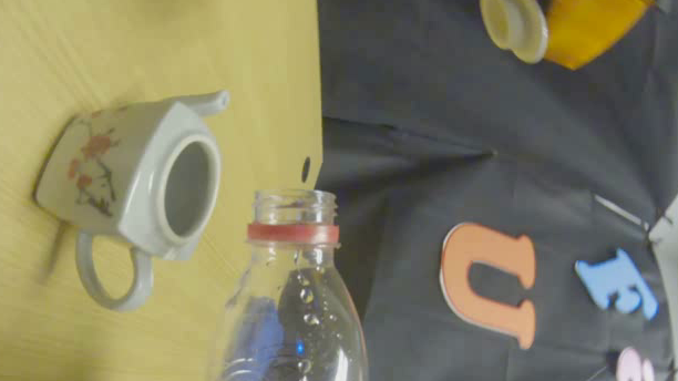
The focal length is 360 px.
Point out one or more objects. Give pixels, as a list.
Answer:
- teapot lid (511, 19)

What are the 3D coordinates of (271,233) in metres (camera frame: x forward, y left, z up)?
(0.100, 0.019, -0.014)

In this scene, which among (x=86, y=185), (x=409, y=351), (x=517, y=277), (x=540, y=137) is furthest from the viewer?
(x=540, y=137)

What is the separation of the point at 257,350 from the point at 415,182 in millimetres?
907

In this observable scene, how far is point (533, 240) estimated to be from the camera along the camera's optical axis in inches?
34.78

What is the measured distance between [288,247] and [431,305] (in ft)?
2.12

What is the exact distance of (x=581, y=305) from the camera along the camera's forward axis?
75.4 cm

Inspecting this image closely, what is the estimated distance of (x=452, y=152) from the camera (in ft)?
3.61

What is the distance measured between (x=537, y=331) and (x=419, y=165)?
0.61 m

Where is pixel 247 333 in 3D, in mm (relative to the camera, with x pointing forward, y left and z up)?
(90, 26, -46)

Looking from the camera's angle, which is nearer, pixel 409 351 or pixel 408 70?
pixel 409 351

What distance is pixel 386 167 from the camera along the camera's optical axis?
40.35 inches

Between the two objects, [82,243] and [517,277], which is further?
[517,277]

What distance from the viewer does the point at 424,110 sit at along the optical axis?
1.04 m

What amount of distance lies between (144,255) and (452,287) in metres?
0.71

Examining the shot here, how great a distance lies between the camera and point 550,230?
36.84 inches

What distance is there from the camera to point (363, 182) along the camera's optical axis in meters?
0.96

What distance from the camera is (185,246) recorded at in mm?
112
